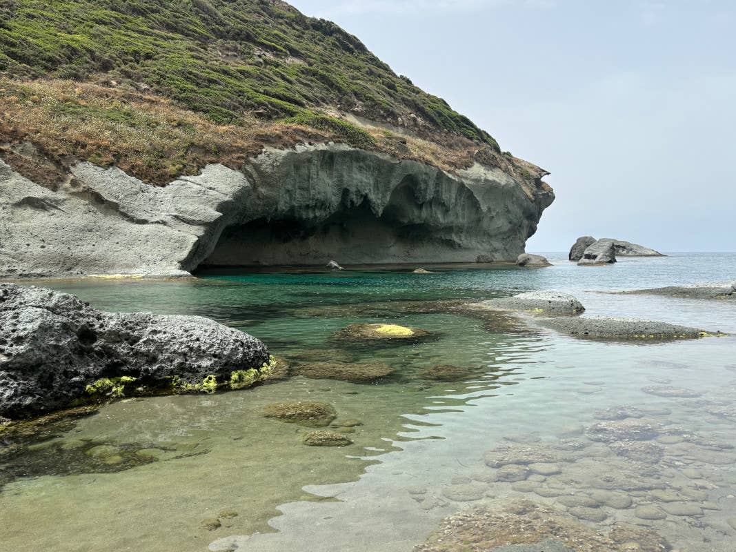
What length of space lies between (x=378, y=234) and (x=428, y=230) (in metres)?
6.55

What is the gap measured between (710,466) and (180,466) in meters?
5.27

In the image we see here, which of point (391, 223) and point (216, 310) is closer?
point (216, 310)

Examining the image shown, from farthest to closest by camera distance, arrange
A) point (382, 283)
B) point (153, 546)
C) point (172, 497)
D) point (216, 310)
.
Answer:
point (382, 283) → point (216, 310) → point (172, 497) → point (153, 546)

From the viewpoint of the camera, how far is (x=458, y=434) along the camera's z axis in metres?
5.72

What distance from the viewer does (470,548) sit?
3453 millimetres

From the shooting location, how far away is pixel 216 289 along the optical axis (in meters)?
24.0

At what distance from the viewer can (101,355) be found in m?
7.88

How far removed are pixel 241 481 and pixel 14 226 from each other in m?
30.8

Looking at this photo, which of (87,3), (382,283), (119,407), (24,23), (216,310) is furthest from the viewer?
(87,3)

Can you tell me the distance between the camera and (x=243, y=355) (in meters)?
8.51

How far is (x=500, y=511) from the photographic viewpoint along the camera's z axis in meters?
3.99

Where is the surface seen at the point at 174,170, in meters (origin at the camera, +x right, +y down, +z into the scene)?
(-13.89, -7.56, 35.09)

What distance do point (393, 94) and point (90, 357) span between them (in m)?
72.3

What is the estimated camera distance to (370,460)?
5000mm

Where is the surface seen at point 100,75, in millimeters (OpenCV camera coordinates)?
(-23929, -17918, 43648)

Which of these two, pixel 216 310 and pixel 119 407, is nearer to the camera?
pixel 119 407

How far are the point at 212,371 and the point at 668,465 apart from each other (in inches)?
254

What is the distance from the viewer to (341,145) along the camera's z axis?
46.7 meters

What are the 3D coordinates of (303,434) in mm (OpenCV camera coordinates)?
(-765, 1869, 5756)

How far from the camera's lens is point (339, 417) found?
251 inches

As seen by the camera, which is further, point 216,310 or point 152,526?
point 216,310

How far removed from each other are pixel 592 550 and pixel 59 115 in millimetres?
40946
